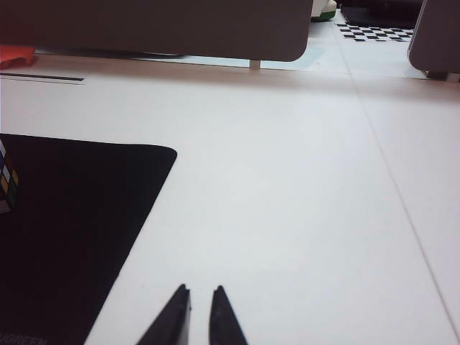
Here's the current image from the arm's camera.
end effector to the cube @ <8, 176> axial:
22 cm.
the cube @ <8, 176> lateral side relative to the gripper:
Left.
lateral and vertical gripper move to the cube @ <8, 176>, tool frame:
23 cm to the left; 10 cm down.
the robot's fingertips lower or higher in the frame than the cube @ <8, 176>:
Lower.
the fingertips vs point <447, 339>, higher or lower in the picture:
Higher.
